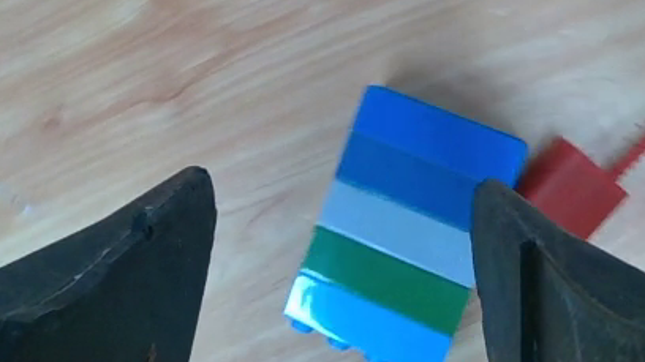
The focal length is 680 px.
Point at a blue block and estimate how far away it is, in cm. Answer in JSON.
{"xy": [478, 152], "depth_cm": 25.0}
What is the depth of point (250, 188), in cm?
29.8
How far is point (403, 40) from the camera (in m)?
0.287
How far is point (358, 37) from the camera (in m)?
0.290
